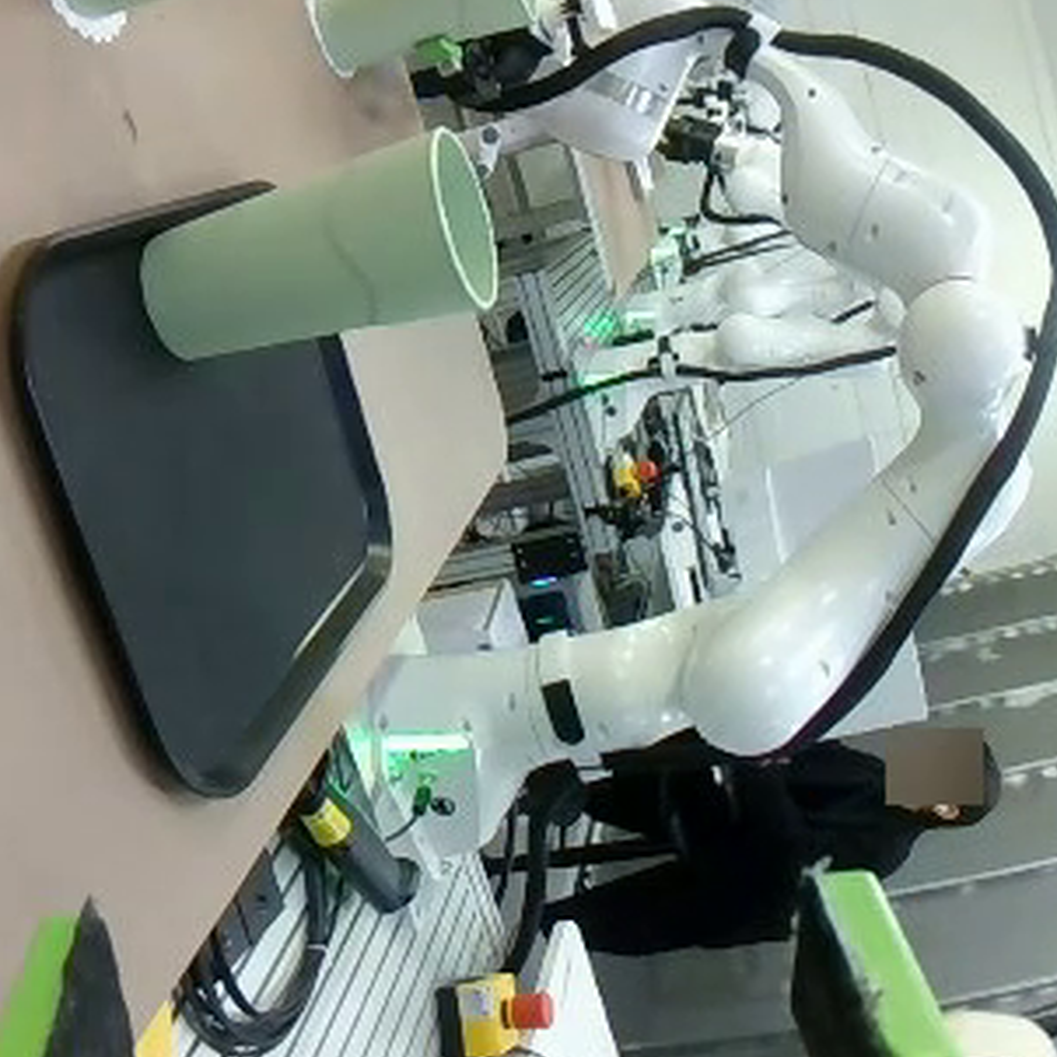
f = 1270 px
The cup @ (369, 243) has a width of 7.1 cm.
